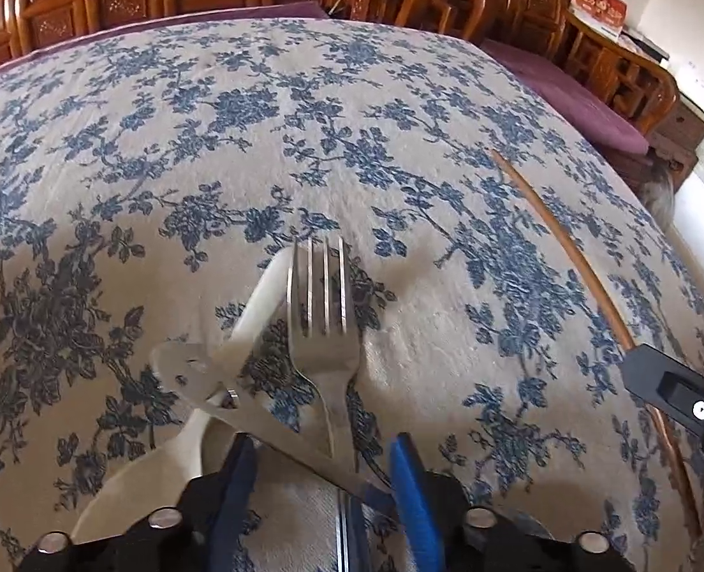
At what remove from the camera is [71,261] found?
15.3cm

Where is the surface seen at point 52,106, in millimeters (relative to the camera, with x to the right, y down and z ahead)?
(-256, -174, 246)

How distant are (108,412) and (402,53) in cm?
44.5

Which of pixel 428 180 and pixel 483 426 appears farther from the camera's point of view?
pixel 428 180

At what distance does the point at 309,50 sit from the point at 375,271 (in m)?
0.300

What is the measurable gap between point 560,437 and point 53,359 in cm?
21.5

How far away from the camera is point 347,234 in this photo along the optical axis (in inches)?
7.41

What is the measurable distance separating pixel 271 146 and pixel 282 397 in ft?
0.514

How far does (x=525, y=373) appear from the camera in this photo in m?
0.159

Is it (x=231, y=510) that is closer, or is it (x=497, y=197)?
(x=231, y=510)

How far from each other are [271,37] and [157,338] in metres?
0.383

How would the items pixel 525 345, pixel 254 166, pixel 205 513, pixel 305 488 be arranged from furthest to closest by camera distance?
1. pixel 254 166
2. pixel 525 345
3. pixel 305 488
4. pixel 205 513

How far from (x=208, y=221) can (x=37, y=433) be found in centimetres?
12.3

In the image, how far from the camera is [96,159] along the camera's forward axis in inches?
7.92

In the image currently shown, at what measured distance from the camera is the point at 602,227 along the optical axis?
0.829 feet

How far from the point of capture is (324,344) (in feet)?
0.481

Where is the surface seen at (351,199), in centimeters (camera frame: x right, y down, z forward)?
(0.0, -4.6, 20.6)

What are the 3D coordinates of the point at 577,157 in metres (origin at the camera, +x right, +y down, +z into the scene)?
(0.217, -0.132, 0.322)

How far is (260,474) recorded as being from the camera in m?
0.115

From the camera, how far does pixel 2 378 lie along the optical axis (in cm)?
11.2

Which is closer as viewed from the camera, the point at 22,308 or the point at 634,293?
the point at 22,308

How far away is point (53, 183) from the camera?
0.184 m

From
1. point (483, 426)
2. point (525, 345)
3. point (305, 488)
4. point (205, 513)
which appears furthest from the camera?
point (525, 345)
